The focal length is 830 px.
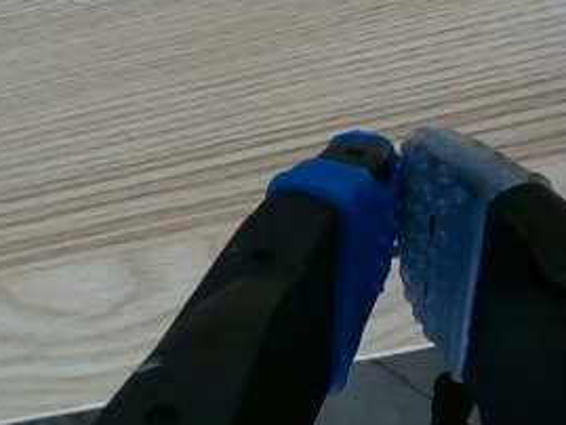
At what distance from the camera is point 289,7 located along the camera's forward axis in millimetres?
203

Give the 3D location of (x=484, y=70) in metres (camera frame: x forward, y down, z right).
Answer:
(0.190, -0.033, 0.047)

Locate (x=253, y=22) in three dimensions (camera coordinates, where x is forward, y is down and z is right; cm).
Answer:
(20.4, -4.8, -0.7)

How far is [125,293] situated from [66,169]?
0.116 ft

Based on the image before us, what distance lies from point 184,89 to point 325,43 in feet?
0.122

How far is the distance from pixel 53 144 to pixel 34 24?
34 millimetres

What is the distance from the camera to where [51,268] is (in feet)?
0.690

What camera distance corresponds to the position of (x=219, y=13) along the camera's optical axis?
0.679 ft

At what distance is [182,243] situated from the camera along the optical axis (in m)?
0.203

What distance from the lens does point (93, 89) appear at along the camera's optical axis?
0.213m

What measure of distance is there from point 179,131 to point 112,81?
23 millimetres

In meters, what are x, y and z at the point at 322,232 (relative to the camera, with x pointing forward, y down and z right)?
(0.098, 0.002, 0.005)

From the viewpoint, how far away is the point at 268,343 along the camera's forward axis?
0.261 ft

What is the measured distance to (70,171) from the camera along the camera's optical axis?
0.212 metres

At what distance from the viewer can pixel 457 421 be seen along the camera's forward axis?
463mm

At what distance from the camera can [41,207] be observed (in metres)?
0.213

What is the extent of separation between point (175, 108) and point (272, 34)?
1.19 inches
